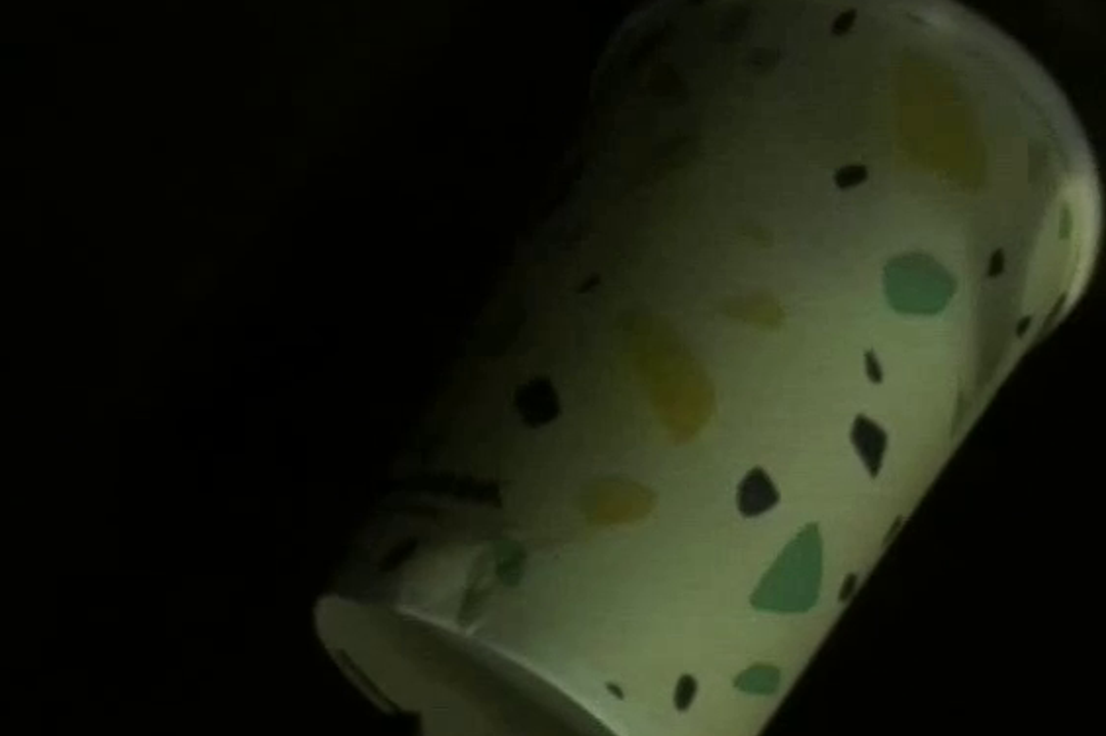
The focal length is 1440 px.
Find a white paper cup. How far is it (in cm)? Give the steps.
Pixel: (742, 425)
Edges: (519, 249), (901, 526)
Apparent size = √((901 − 519)² + (526 − 249)²) = 472 px
True size ≈ 6.5 cm
Distance from the camera = focal length × true size / apparent size = 1440 × 6.5 / 472 = 19.8 cm
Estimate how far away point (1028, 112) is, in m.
0.19
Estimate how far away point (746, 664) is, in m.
0.18
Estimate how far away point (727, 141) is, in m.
0.19
